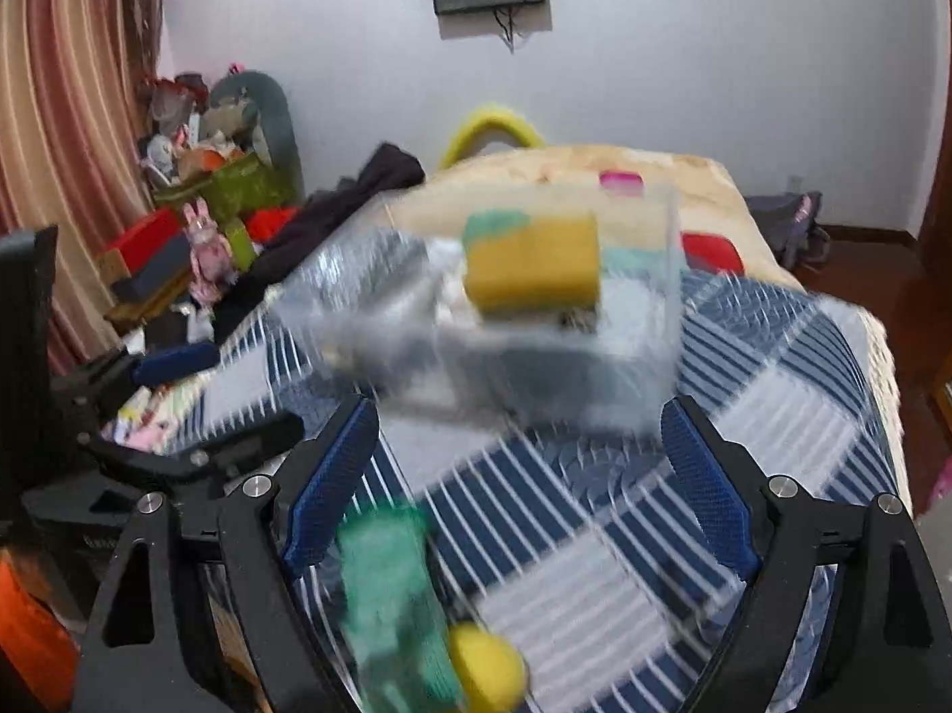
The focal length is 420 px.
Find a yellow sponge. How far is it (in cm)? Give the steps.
Position in the image: (532, 269)
Endpoints: (466, 265), (601, 265)
Size in the image = 601 - 466 = 135 px
Actual size ~ 6.6 cm
Depth = focal length * actual size / size in the image = 420 * 6.6 / 135 = 20.5 cm
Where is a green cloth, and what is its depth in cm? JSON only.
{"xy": [393, 596], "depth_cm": 13.1}
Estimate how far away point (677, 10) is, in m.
1.133
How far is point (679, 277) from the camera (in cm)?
19.1
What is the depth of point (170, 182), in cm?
124.7
